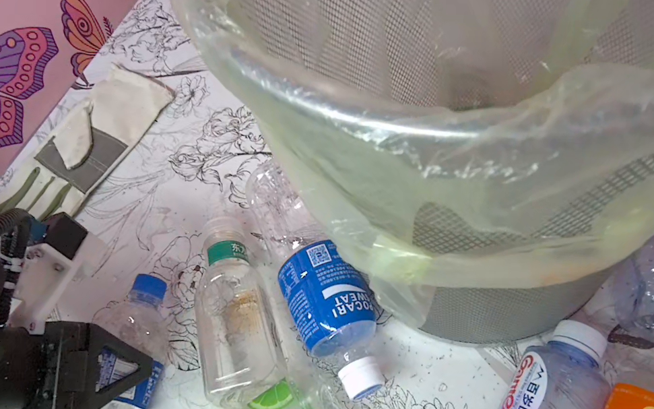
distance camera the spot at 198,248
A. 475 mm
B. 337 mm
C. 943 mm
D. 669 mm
A
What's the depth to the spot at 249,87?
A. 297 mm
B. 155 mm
B
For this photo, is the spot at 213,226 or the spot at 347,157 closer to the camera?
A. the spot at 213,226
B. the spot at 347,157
B
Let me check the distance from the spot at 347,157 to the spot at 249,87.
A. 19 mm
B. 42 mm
B
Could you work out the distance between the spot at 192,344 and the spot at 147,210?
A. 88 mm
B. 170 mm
B
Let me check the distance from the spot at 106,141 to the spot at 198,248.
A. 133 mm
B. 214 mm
B
